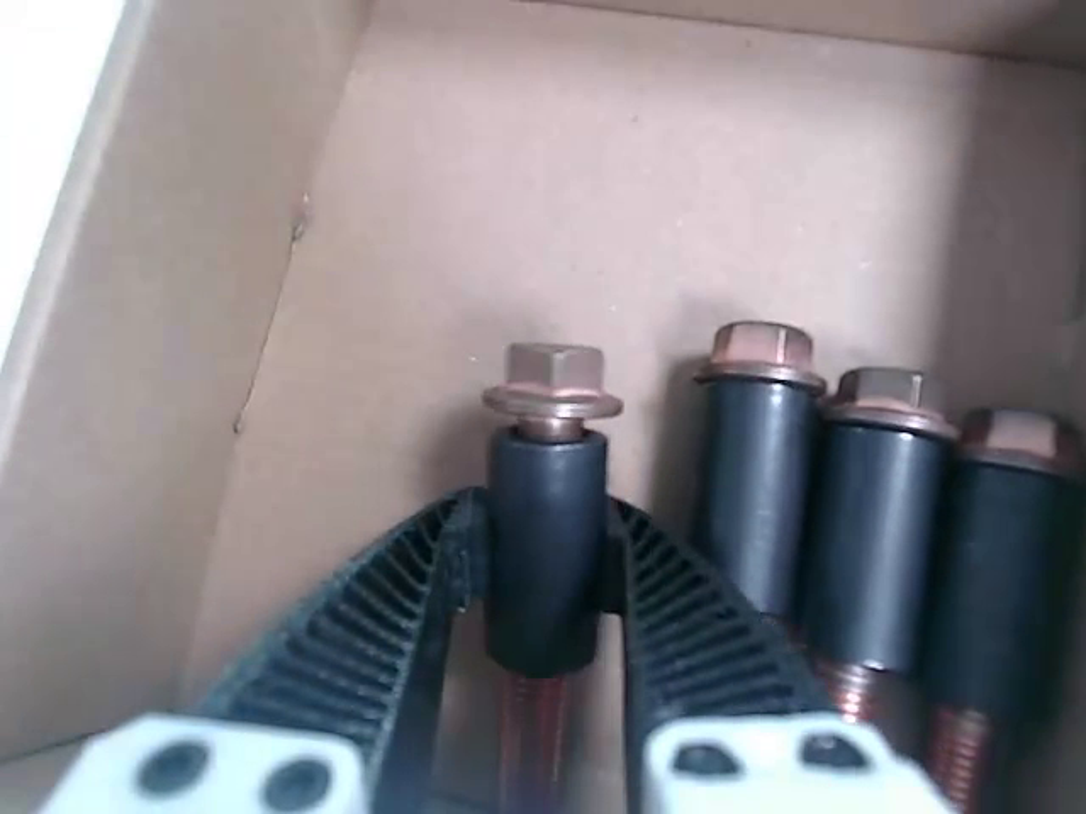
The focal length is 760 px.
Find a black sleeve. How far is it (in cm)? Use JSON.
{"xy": [757, 492], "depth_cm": 11.5}
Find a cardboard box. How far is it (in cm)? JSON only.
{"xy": [204, 340], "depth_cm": 13.2}
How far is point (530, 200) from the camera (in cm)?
14.9
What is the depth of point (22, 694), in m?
0.106
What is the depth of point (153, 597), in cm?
13.0
